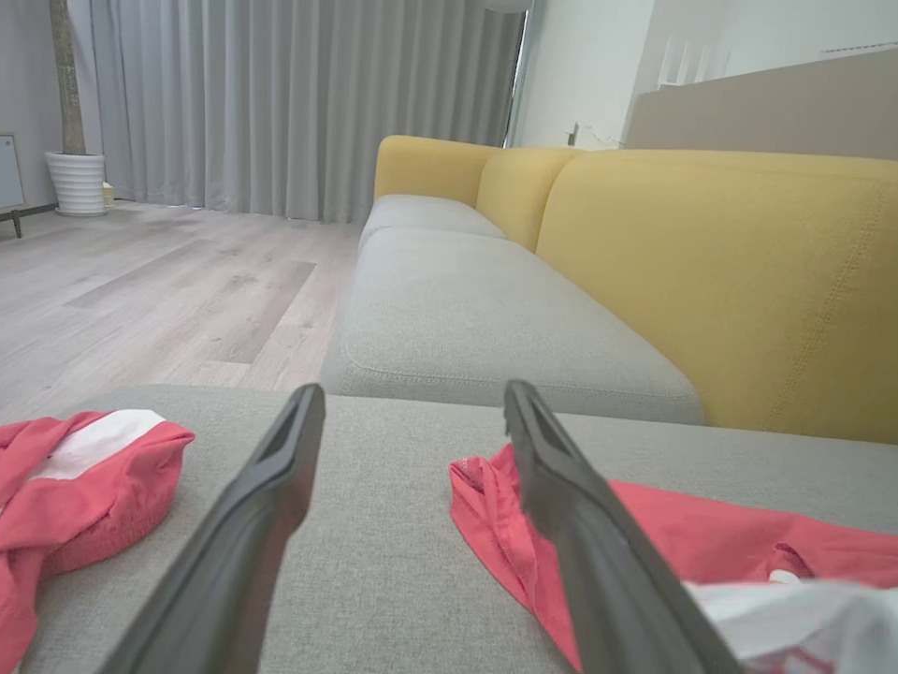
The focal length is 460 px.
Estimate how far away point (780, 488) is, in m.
0.37
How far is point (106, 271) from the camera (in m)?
1.91
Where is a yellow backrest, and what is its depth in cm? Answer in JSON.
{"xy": [803, 270], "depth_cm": 57.5}
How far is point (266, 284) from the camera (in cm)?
196.8
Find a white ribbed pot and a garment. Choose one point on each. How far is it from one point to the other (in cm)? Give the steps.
White ribbed pot: pixel (76, 169), depth ≈ 273.5 cm
Garment: pixel (30, 499), depth ≈ 23.3 cm
Gap across the image ≈ 222.7 cm
Depth gap = 273.5 - 23.3 = 250.2 cm
Distance = √(gap across the image² + depth gap²) = √(222.7² + 250.2²) = 335.0 cm
